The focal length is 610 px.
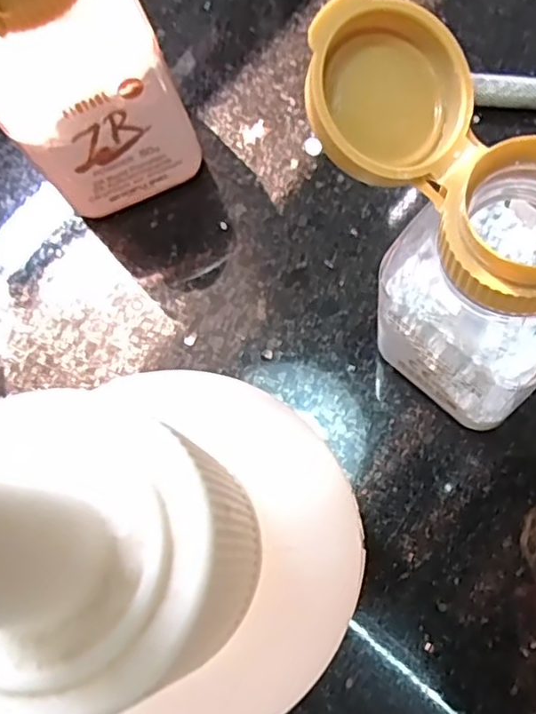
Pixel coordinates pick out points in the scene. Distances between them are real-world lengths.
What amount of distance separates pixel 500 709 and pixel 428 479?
0.058 metres

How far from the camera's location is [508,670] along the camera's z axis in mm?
136

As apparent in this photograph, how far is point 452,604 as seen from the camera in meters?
0.143

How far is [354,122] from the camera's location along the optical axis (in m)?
0.112

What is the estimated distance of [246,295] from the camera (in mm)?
179

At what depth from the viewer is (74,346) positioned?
18.2 cm

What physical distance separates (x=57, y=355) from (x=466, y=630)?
0.132m

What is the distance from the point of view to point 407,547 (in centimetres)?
14.9

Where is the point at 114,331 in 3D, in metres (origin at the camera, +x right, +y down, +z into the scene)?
(-0.041, -0.006, 0.181)

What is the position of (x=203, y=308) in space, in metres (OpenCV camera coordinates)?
(-0.017, -0.012, 0.180)

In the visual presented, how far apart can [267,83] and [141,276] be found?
0.237ft

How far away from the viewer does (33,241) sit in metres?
0.195

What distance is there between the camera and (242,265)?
182 millimetres

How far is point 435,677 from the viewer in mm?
138

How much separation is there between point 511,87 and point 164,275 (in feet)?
0.376

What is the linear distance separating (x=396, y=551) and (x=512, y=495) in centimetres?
3.4

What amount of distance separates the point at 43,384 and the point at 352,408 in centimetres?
8.5

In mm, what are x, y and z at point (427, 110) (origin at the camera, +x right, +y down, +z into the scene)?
(30, -45, 115)
